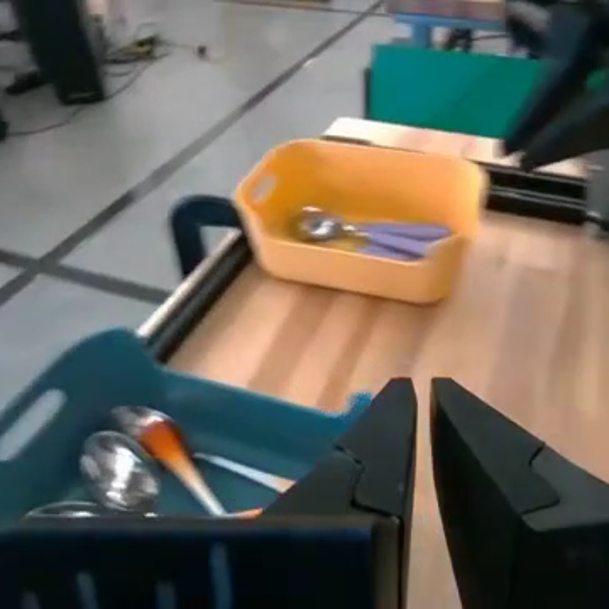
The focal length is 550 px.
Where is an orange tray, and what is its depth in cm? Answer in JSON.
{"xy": [367, 183], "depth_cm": 54.8}
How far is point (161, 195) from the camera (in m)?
2.274
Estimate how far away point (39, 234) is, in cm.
206.1
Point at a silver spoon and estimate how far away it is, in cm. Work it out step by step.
Position in the image: (117, 471)
Endpoints: (82, 471), (153, 471)
Span in the image = 153 − 82 = 71 px
True span ≈ 4.1 cm
Distance = focal length × true span / span in the image = 550 × 4.1 / 71 = 31.8 cm
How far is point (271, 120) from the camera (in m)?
2.842
